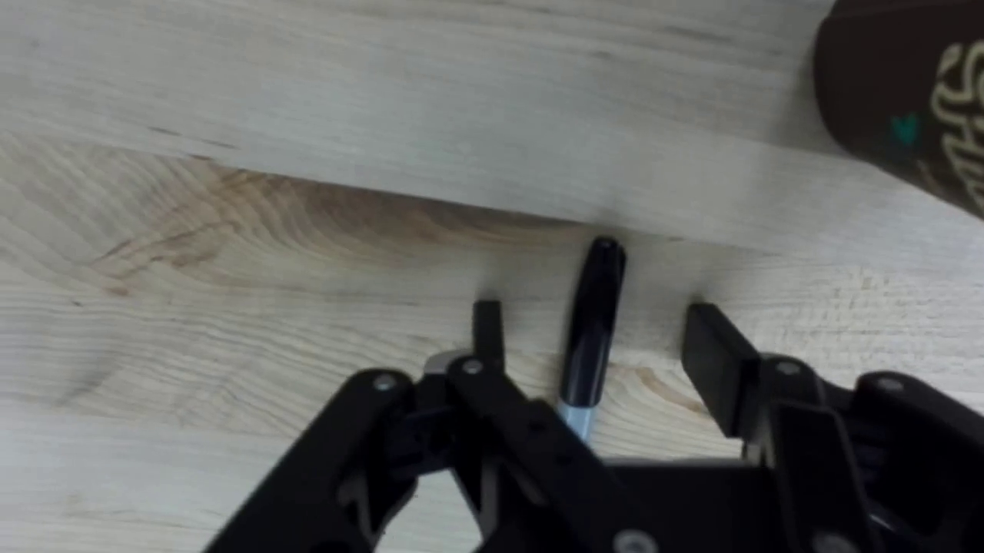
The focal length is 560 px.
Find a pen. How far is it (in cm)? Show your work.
Position in the image: (586, 368)
Endpoints: (567, 333), (612, 341)
Span in the image = √((612 − 567)² + (341 − 333)²) = 46 px
True span ≈ 1.3 cm
Distance from the camera = focal length × true span / span in the image = 560 × 1.3 / 46 = 15.8 cm
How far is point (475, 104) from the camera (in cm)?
14.3
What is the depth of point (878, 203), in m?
0.157
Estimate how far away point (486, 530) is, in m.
0.108
